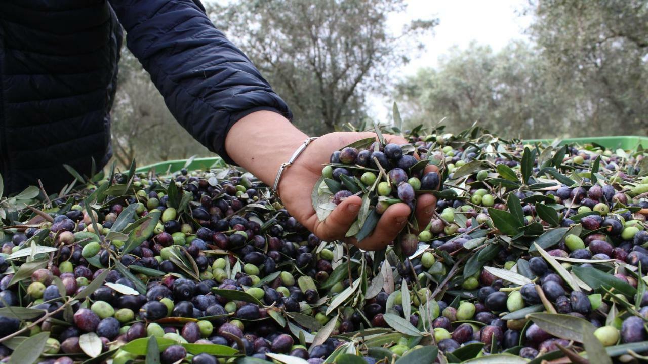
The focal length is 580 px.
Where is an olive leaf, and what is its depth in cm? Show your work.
Pixel: (603, 280)
Edges: (571, 269), (636, 292)
Size in pixels = sqrt((636 - 571)**2 + (292 - 269)**2) = 69 px
True size ~ 5.7 cm
Depth = focal length * true size / size in pixels = 580 * 5.7 / 69 = 47.9 cm
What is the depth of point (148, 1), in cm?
68.3
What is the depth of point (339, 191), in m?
0.561
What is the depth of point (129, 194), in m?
0.714
